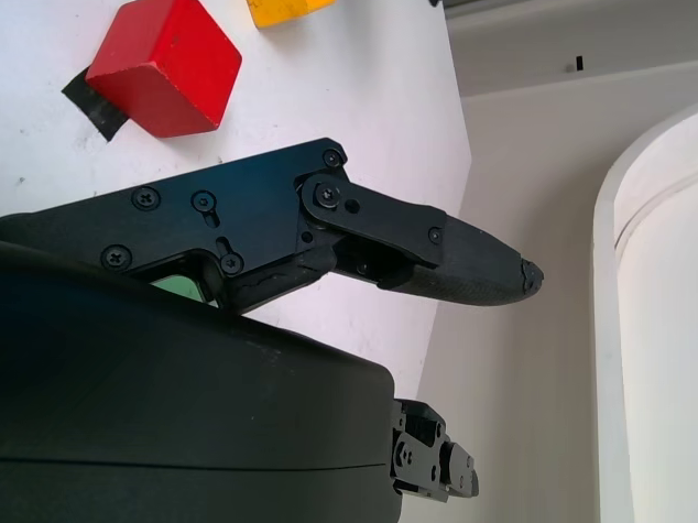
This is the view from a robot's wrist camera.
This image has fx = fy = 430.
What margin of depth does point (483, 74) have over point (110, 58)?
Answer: 1.47 metres
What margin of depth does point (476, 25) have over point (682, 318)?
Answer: 1.10 metres
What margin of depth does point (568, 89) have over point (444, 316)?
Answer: 0.41 metres
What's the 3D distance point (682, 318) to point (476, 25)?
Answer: 1.61 metres
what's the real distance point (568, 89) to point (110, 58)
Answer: 1.55 metres
